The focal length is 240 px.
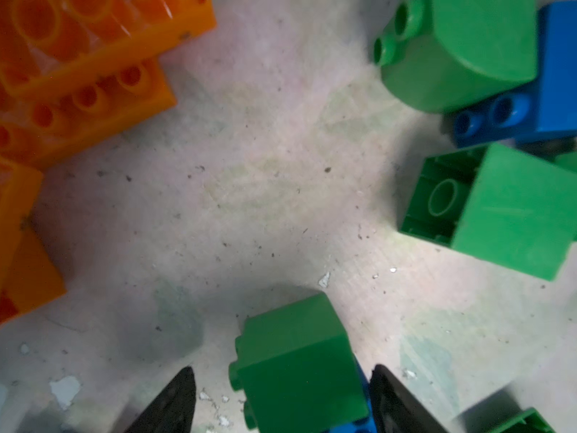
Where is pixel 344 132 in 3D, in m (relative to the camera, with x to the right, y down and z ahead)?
(0.022, -0.031, 0.100)

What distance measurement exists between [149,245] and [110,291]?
25 mm

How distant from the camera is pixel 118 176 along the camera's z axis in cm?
9.4

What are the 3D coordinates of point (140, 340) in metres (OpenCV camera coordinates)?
(-0.065, 0.051, 0.101)

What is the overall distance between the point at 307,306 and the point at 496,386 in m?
0.110

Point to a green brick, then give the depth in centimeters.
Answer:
[300,375], 7.4 centimeters

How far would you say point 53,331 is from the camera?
0.098m

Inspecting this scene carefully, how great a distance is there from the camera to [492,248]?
0.076 m

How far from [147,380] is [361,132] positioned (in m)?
0.137

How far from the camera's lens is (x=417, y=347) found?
114 mm

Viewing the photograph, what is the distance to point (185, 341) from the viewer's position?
10.3 cm

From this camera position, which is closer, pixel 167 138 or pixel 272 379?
pixel 272 379

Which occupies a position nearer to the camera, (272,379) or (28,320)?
(272,379)

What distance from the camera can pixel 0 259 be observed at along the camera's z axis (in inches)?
2.74

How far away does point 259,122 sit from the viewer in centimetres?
9.7

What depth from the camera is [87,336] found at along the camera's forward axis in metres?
0.099

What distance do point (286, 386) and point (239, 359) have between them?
0.018 metres

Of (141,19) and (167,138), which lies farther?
(167,138)
